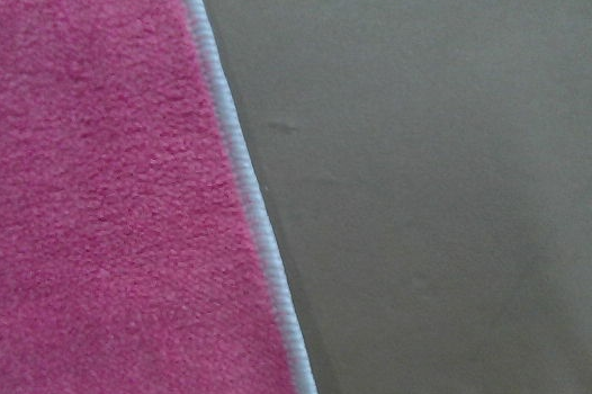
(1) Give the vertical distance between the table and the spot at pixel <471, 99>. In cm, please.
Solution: The spot at pixel <471, 99> is 0.0 centimeters above the table.
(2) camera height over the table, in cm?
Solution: The camera is 16.1 centimeters above the table.
